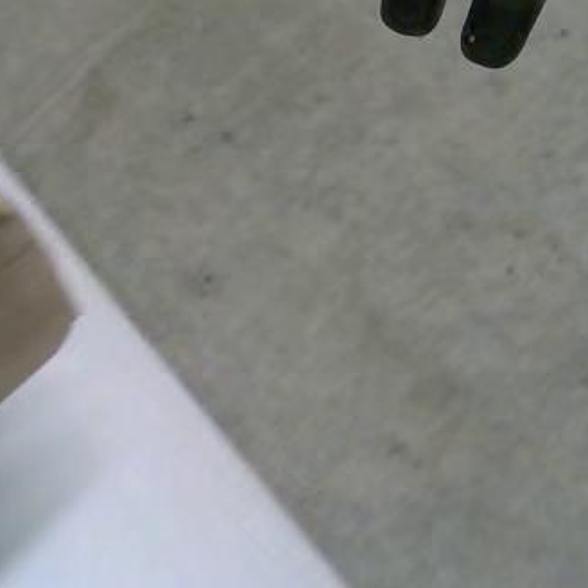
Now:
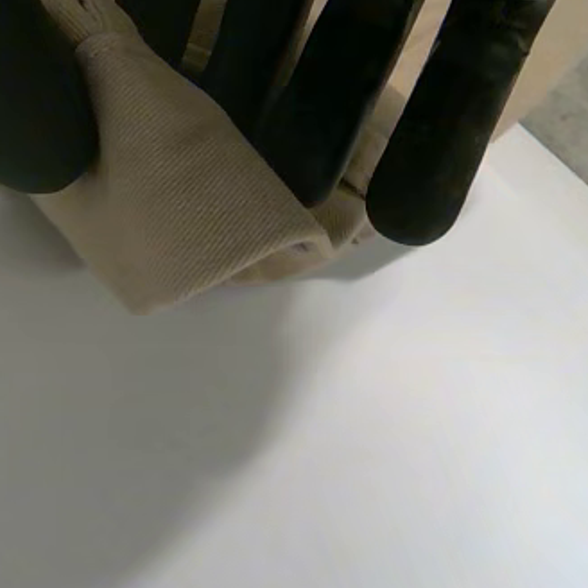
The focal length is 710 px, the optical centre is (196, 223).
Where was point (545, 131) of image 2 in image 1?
[146, 325]
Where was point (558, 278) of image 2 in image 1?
[109, 492]
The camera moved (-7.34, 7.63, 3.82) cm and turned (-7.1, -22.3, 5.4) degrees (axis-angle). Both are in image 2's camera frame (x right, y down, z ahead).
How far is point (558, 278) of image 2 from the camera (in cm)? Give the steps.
Same point in image 1: (109, 492)
Lens distortion: small
Corrected for the turn = (109, 492) rotated by (7.1, 22.3, -5.4) degrees = (410, 396)
Parallax in x = 410 − 558 = -148 px
Pixels from centre = 410 − 196 = 214 px
Depth = (focal length × move right − pixels from centre × move ahead) / parallax = (710 × (-7.34) − 214 × 3.82) / (-148) = (-5211.4 − 817.48) / (-148) = -6028.88 / (-148) = 40.7 cm
